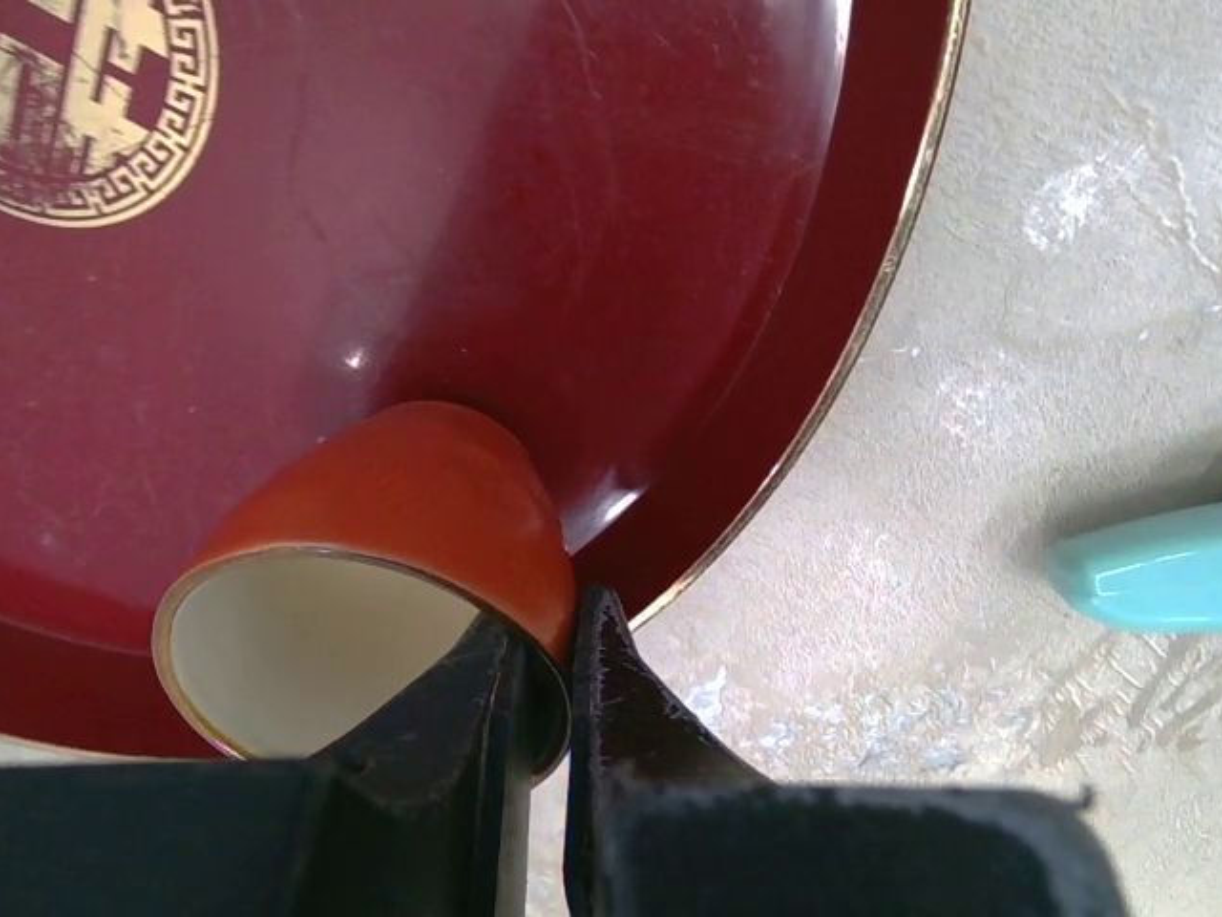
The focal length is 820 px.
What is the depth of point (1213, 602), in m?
0.14
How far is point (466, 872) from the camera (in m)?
0.07
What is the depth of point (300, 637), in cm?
13.8
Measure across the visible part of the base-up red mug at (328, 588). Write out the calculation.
Actual span ≈ 6.4 cm
Endpoints: (154, 648), (555, 511)
Span in pixels = √((555 - 154)² + (648 - 511)²) = 424 px
